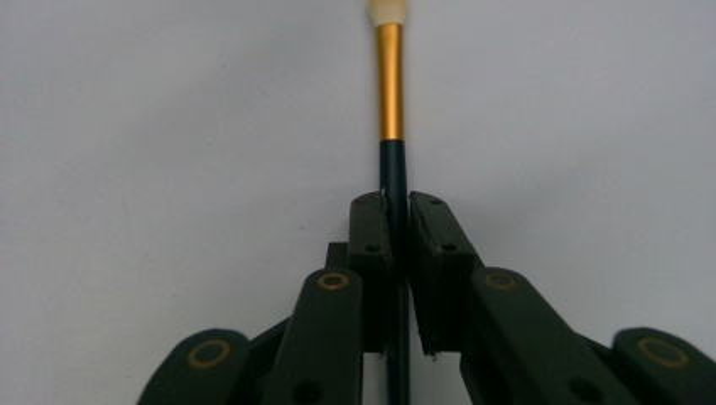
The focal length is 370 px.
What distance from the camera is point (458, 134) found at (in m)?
0.11

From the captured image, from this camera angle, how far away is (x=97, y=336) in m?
0.11

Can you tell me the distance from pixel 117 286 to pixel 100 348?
0.78 inches

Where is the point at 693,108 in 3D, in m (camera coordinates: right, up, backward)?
(0.102, 0.029, -0.111)

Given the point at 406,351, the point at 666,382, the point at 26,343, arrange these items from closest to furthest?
the point at 666,382 → the point at 406,351 → the point at 26,343

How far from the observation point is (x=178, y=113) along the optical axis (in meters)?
0.12

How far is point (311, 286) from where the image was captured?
70 mm

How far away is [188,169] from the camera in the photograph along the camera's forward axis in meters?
0.11

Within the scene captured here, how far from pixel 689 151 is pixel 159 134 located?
163mm

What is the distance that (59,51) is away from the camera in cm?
11.8

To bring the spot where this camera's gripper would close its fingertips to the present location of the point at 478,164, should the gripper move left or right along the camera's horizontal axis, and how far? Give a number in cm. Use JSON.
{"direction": "right", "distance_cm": 2.7}

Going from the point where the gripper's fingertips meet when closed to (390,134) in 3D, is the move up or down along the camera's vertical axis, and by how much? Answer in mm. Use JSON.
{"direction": "up", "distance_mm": 28}

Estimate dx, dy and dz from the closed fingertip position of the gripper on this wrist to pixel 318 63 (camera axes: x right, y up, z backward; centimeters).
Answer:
(-2.2, 5.1, -0.1)

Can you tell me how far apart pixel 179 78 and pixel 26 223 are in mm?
67

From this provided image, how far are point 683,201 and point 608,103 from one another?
3.7 centimetres

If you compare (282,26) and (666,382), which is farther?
(282,26)

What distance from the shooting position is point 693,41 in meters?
0.11

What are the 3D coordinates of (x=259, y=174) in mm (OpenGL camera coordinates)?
(-31, 9, -114)

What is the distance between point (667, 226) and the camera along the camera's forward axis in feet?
0.36

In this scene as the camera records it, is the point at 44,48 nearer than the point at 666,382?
No

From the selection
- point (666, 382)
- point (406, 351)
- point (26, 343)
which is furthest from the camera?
point (26, 343)

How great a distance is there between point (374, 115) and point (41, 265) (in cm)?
11.4

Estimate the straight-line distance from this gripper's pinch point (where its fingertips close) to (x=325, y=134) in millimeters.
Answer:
35

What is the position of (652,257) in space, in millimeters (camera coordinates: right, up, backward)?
(88, -16, -109)

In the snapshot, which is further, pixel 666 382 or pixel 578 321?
pixel 578 321

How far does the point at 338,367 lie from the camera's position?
0.05 m
